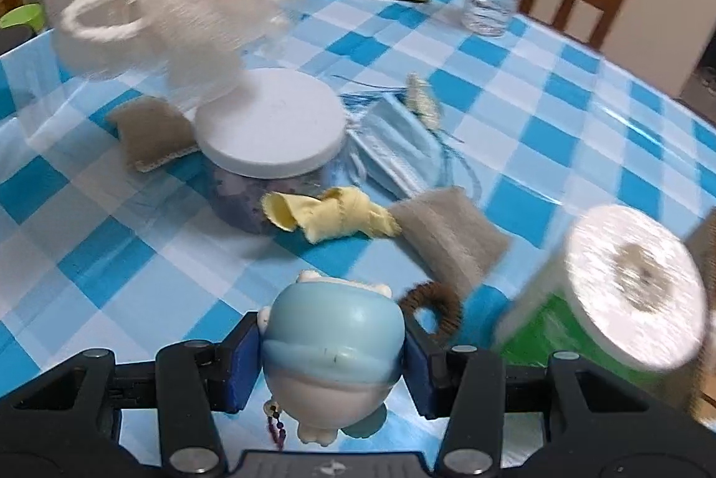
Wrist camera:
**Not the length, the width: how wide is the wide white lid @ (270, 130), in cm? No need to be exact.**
10 centimeters

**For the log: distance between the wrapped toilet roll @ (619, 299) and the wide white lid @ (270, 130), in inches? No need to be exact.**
9 inches

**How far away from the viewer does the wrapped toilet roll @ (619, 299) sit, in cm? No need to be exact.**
19 centimeters

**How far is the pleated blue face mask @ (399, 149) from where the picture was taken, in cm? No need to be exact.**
35 centimeters

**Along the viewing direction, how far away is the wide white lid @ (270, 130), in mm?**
282 millimeters

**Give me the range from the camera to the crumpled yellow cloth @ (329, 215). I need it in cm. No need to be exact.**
30 centimeters

